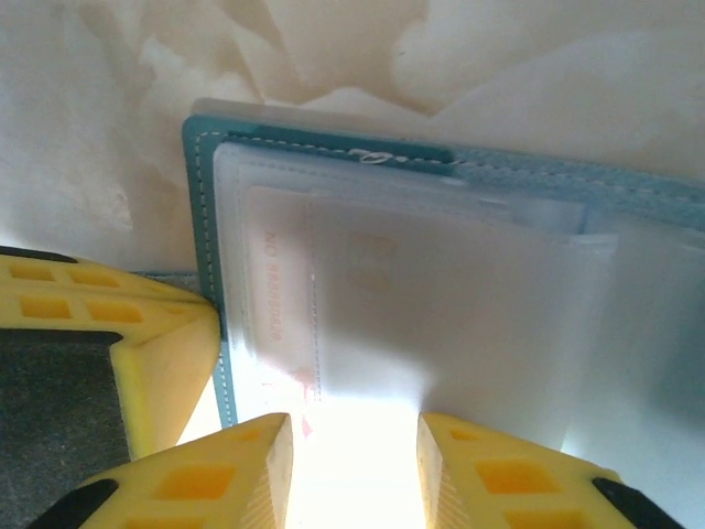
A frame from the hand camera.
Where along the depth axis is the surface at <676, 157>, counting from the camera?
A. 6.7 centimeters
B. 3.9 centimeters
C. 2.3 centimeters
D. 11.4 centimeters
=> A
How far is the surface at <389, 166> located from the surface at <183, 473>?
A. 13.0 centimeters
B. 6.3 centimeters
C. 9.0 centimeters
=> B
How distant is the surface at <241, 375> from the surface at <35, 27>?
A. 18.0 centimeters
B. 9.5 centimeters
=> B
